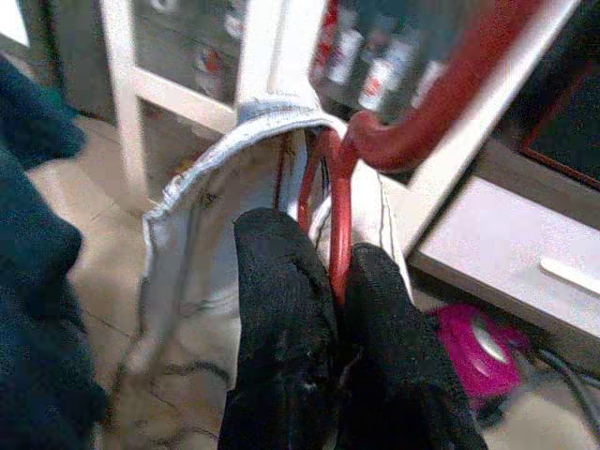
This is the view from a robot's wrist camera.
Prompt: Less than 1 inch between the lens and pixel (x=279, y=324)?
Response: no

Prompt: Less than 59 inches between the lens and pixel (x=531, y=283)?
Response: yes

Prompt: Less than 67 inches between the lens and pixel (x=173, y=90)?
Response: yes

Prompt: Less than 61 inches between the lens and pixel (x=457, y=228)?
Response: yes

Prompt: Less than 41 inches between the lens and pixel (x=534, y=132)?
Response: yes

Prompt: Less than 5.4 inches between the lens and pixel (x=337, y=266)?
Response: yes

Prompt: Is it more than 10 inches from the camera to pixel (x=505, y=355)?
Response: yes

